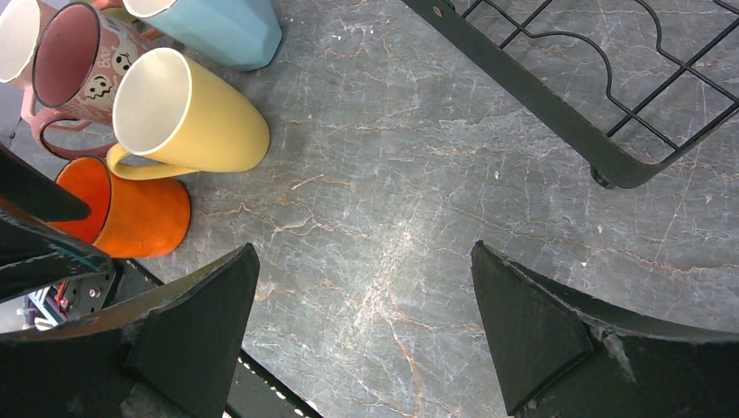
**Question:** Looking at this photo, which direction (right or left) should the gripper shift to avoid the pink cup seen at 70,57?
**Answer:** right

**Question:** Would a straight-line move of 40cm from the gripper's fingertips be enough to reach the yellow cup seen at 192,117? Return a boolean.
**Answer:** true

